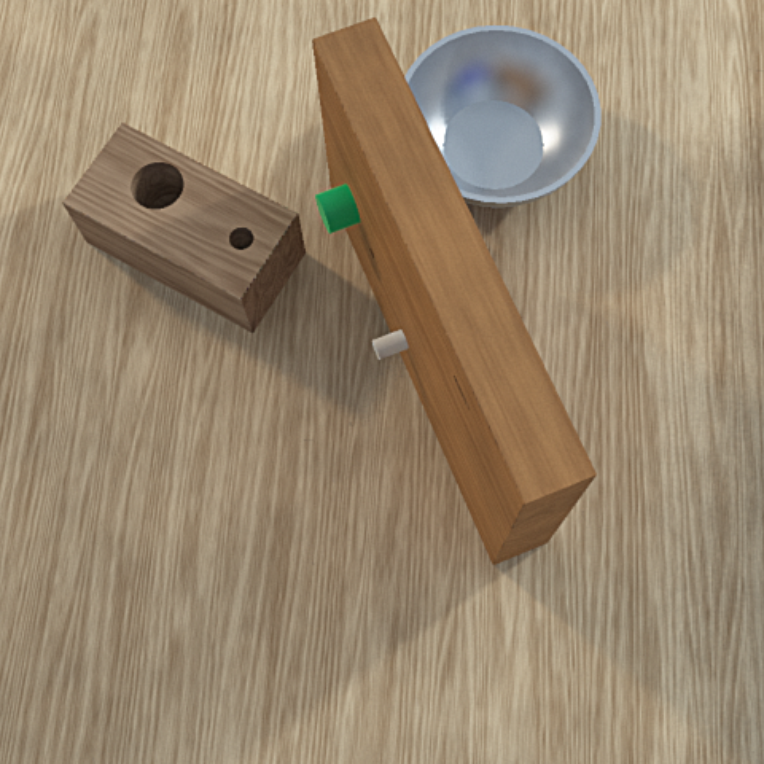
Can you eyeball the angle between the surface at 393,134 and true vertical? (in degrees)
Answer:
90°
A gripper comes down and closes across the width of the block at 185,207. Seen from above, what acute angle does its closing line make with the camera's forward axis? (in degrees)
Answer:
30°
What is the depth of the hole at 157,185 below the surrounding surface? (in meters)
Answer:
0.032 metres
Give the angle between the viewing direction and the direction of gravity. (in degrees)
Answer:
19°
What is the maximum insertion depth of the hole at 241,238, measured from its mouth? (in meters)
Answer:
0.018 metres
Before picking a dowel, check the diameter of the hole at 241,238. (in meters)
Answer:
0.011 metres
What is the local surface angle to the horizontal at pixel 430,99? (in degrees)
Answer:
52°
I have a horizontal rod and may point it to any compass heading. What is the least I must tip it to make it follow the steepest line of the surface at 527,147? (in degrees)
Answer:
0°
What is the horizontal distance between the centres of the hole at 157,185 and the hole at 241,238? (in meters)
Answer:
0.049 metres
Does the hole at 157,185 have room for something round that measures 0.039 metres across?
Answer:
No
